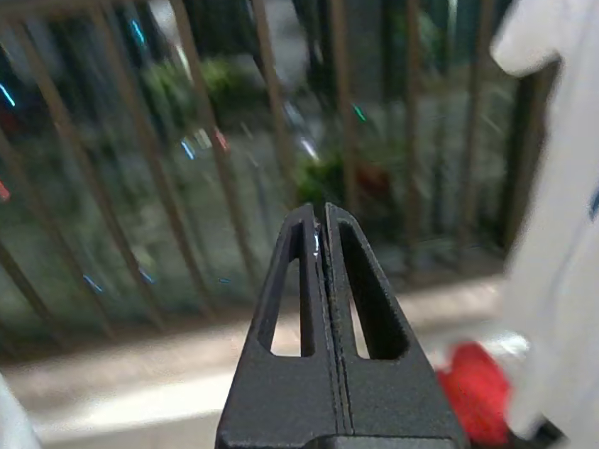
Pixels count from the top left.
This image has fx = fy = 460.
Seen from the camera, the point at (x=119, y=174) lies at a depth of 0.93 m.
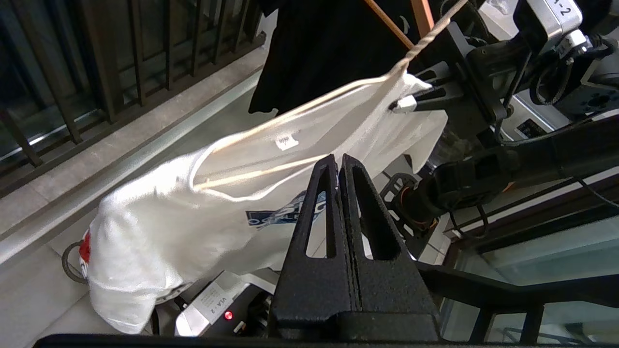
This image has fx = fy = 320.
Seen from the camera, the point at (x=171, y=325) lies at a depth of 1.01 m.
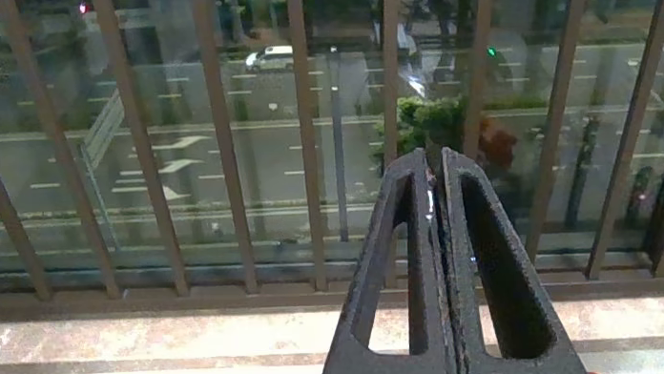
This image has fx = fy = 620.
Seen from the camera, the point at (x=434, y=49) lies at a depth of 0.91 m.
